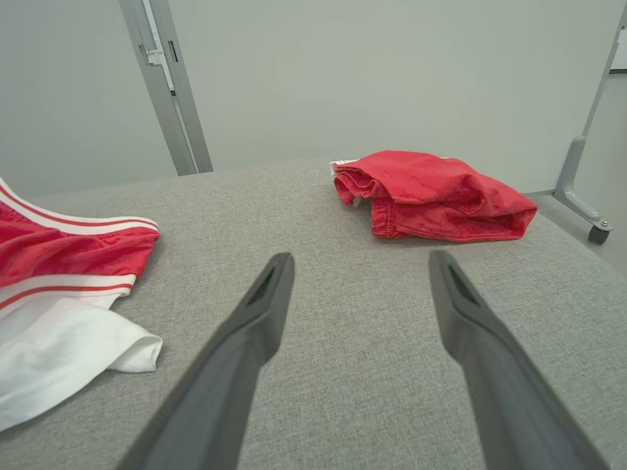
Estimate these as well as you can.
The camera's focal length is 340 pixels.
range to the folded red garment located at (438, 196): 0.26 meters.
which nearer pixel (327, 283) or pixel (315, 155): Pixel (327, 283).
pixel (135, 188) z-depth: 0.44 meters.
